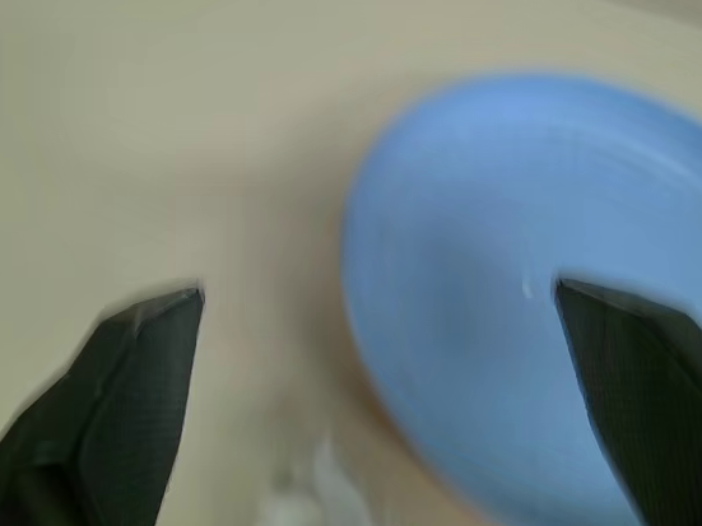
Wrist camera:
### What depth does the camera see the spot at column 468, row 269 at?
Roughly 19.9 cm

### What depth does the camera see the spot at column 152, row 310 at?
Roughly 8.0 cm

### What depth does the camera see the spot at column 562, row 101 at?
Roughly 24.0 cm

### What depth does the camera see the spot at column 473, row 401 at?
Roughly 16.5 cm

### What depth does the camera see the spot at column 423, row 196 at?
Roughly 20.7 cm

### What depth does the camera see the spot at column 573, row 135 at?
Roughly 24.2 cm

